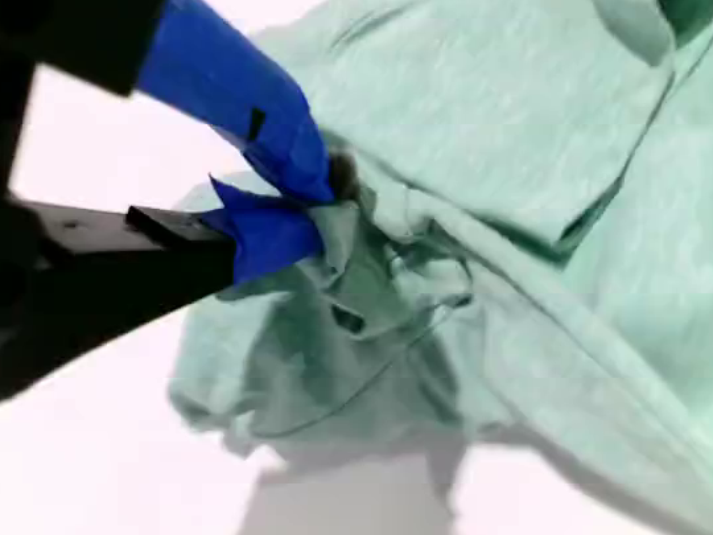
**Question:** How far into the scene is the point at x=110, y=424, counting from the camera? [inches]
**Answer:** 8

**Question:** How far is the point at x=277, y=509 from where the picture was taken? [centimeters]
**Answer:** 15

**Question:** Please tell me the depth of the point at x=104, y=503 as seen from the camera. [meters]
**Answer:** 0.19

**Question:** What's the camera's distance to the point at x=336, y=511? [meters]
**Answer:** 0.14

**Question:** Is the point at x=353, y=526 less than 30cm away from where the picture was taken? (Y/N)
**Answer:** Y.

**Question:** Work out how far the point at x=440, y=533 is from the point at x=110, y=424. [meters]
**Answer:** 0.13

